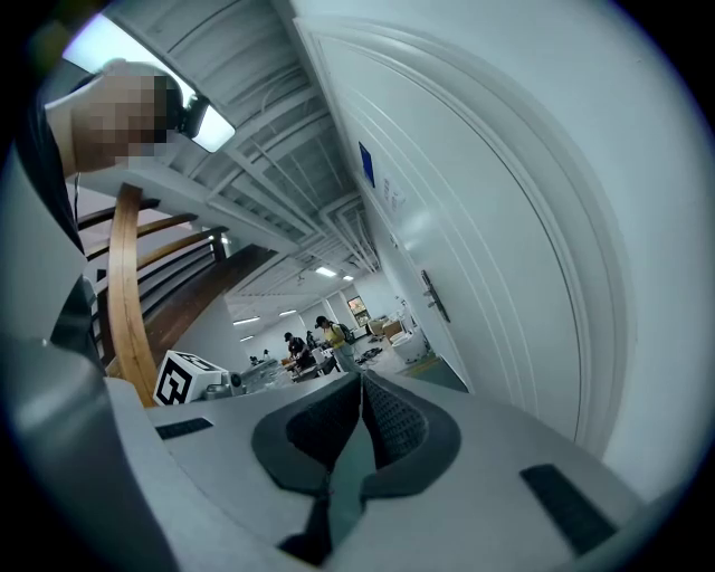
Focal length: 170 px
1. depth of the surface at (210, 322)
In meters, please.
2.586 meters
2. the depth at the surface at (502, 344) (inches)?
16.9 inches
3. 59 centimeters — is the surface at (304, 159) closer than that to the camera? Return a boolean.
false
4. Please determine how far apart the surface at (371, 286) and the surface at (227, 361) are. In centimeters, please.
415.5 centimeters
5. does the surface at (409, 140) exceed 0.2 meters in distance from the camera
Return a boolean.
true
